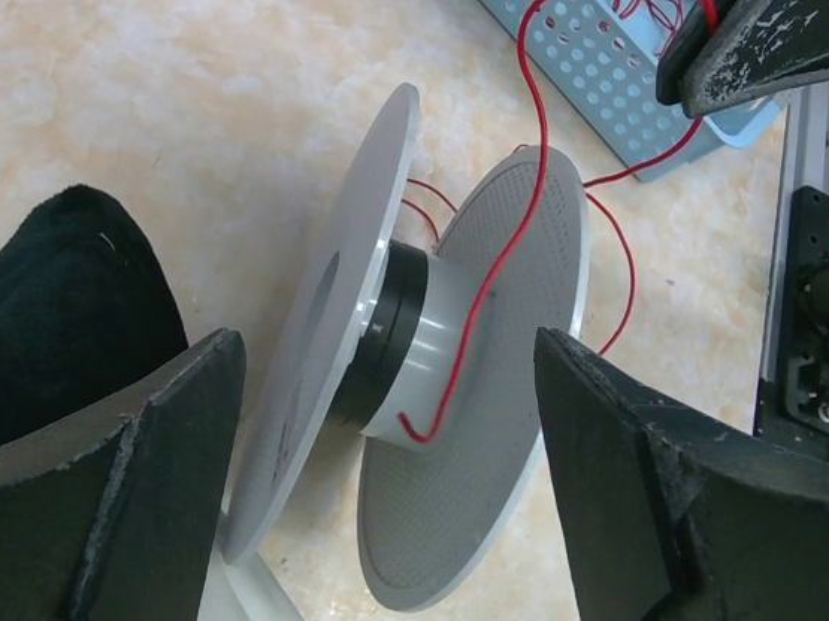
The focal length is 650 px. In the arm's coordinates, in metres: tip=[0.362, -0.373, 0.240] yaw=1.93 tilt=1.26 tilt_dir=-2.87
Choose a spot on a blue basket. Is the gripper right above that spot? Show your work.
Blue basket: at (590, 47)
Spot straight below the gripper: (361, 371)
Error right in the image ~ 0.186 m
Error up in the image ~ 0.265 m
Image right, in the arm's axes = (cos(yaw), sin(yaw)) = (cos(1.93), sin(1.93)) = (-0.352, 0.936)
Image up, in the arm's axes = (-sin(yaw), cos(yaw)) = (-0.936, -0.352)
Move = error right * image right + error up * image up = 0.186 * (-0.352, 0.936) + 0.265 * (-0.936, -0.352) = (-0.314, 0.081) m
Target = tip + move = (0.362, -0.373) + (-0.314, 0.081) = (0.048, -0.292) m
Distance to move = sqrt((-0.314)**2 + 0.081**2) = 0.324 m
Lined up (within 0.02 m)? 0.324 >= 0.02, so no
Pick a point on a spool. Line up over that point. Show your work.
Spool: at (454, 494)
Spot straight below the gripper: (361, 371)
Error right in the image ~ 0.046 m
Error up in the image ~ -0.028 m
Image right, in the arm's axes = (cos(yaw), sin(yaw)) = (cos(1.93), sin(1.93)) = (-0.352, 0.936)
Image up, in the arm's axes = (-sin(yaw), cos(yaw)) = (-0.936, -0.352)
Move = error right * image right + error up * image up = 0.046 * (-0.352, 0.936) + (-0.028) * (-0.936, -0.352) = (0.010, 0.053) m
Target = tip + move = (0.362, -0.373) + (0.010, 0.053) = (0.372, -0.320) m
Distance to move = sqrt(0.010**2 + 0.053**2) = 0.054 m
Already lined up (within 0.02 m)? 0.054 >= 0.02, so no
